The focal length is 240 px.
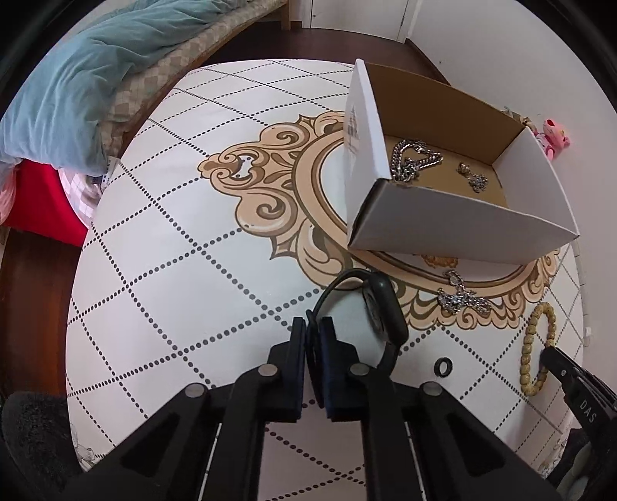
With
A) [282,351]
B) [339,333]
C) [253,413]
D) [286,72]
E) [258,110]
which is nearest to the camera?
[253,413]

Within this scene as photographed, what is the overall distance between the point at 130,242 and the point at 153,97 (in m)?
0.365

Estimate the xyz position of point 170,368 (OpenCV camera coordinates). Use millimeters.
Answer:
(-87, 66, 117)

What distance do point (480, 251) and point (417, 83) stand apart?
135 millimetres

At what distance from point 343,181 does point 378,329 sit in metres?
0.107

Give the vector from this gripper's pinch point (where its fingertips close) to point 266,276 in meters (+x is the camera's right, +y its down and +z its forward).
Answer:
(-0.026, -0.026, 0.010)

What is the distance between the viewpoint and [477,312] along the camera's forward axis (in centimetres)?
13.9

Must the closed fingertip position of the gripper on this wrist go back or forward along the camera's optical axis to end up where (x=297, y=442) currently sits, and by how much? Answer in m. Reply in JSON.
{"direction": "back", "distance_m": 0.022}

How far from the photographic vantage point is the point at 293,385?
73 millimetres

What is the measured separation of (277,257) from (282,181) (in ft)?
0.191

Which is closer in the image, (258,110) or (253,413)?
(253,413)

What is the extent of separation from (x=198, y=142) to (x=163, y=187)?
5.3 centimetres

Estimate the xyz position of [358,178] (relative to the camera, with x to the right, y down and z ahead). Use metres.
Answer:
(0.025, -0.043, 0.115)

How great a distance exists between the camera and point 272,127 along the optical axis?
183mm

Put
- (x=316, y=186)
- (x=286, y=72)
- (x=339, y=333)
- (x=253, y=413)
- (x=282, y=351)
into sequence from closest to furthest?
1. (x=253, y=413)
2. (x=282, y=351)
3. (x=339, y=333)
4. (x=316, y=186)
5. (x=286, y=72)

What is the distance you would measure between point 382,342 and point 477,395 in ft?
0.303

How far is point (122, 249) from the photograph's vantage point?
138mm

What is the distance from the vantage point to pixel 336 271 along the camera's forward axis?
0.144 meters

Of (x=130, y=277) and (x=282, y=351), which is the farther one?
(x=130, y=277)

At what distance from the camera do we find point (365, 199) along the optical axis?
9.9cm

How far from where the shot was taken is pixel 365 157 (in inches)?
3.94

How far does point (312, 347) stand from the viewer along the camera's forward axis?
0.117m

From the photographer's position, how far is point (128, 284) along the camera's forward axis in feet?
0.429

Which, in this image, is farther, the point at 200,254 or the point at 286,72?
the point at 286,72

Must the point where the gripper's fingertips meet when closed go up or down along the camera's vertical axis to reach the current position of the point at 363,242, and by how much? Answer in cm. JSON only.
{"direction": "up", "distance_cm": 4.6}

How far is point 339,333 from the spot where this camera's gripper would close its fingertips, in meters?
0.018

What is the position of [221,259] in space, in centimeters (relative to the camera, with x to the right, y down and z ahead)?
(-5.6, -0.2, 14.2)
